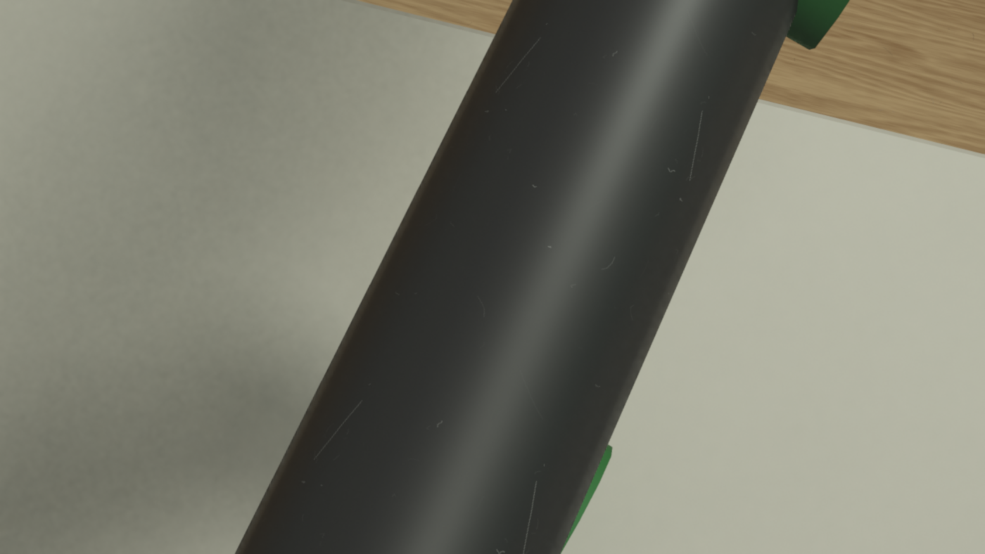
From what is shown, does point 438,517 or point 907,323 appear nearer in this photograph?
point 438,517

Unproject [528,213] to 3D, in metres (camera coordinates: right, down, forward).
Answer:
(0.005, -0.010, 0.272)

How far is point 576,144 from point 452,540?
64 millimetres

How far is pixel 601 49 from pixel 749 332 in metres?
0.43

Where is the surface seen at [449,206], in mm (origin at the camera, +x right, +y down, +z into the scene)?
(-7, -11, 278)

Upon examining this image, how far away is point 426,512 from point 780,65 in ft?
4.14

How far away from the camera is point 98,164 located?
70.1 centimetres

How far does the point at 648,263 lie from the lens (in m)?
0.28

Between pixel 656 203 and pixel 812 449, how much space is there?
43.6 centimetres

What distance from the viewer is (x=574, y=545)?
69.1cm

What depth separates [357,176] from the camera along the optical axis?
2.306 feet

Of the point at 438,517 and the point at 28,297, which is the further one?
the point at 28,297

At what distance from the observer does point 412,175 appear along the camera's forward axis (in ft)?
2.31

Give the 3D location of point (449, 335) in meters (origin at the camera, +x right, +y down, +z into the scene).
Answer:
(-0.006, 0.009, 0.266)

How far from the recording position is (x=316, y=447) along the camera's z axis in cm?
26.6

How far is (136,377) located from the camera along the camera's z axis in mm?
693

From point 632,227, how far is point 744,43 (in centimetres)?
3.9

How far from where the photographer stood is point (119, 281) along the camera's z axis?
696 millimetres

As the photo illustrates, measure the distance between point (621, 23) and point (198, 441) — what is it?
440 mm

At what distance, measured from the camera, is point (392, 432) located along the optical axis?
0.856 ft
